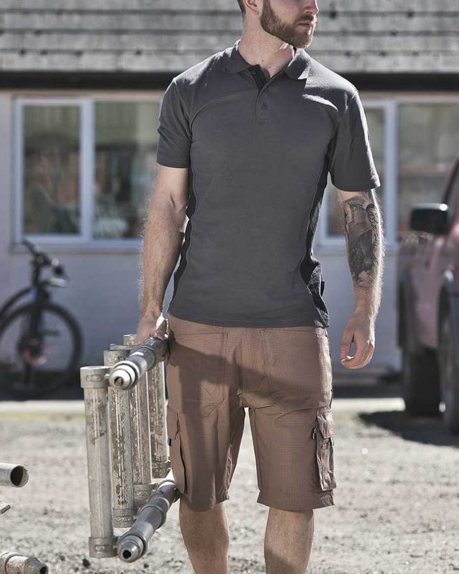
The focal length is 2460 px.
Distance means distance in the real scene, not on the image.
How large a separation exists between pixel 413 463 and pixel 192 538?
24.2 feet

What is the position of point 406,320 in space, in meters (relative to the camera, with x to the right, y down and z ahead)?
(1.41, 0.27, 19.65)

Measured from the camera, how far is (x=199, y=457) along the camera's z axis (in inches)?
285

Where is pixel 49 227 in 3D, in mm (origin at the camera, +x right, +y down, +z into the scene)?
(-1794, -597, 24599)

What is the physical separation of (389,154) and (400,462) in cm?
1025

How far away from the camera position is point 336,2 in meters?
24.8

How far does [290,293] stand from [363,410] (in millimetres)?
12334

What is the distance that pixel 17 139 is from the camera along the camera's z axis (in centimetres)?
2430

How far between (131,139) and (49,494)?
39.3 ft

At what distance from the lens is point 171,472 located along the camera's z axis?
7.32 metres

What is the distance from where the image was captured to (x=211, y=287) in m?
7.25

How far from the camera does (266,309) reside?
7192mm

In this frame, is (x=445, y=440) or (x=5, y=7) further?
(x=5, y=7)

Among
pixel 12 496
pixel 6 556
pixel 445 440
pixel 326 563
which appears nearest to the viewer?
pixel 6 556

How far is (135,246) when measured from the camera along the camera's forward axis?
24.3m

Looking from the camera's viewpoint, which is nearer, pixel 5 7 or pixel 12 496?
pixel 12 496

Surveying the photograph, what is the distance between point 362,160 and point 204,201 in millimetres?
484

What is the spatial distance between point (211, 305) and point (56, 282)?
49.0ft

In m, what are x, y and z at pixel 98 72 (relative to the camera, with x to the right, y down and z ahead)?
(-1.25, -2.05, 23.56)

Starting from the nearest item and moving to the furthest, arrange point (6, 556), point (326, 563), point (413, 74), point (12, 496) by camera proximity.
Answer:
point (6, 556)
point (326, 563)
point (12, 496)
point (413, 74)

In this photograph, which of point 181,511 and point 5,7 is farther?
point 5,7

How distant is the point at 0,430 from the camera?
17589 millimetres

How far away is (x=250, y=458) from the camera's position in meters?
15.7
